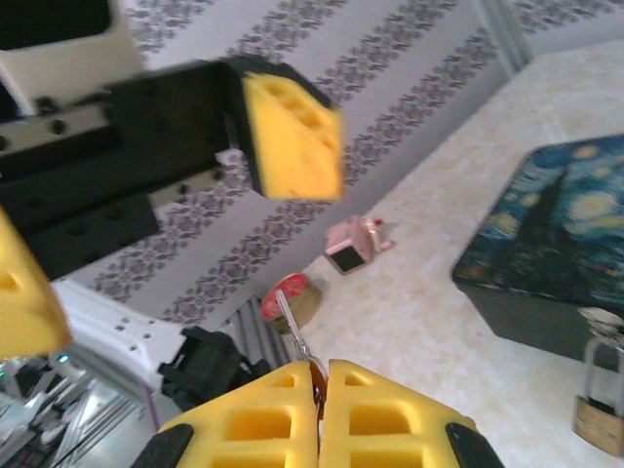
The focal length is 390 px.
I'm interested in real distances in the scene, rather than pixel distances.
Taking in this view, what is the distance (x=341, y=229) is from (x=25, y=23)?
1.668ft

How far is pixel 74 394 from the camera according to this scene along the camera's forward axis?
1115 millimetres

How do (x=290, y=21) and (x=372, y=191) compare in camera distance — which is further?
(x=372, y=191)

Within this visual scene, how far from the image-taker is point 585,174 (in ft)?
1.04

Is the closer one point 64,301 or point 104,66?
point 104,66

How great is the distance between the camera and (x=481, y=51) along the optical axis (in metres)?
0.77

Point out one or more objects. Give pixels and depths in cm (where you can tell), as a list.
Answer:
- small brass padlock (599, 395): 27.5 cm
- starry-night tin (561, 229): 29.3 cm
- red-topped tape roll (288, 297)

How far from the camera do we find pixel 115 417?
0.80 m

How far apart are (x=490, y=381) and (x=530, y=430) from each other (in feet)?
0.17

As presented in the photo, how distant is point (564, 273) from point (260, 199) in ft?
1.81

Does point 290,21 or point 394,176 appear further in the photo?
point 394,176

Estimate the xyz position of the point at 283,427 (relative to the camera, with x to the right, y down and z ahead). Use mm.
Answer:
(-5, 35, 71)

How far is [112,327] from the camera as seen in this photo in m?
0.41

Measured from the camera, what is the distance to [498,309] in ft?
1.03

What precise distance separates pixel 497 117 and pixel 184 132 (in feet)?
2.11

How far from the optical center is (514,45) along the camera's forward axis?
0.76 metres

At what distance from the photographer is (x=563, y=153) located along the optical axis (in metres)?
0.35

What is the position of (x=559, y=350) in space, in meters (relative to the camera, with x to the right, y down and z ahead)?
(0.199, 0.090, 0.305)
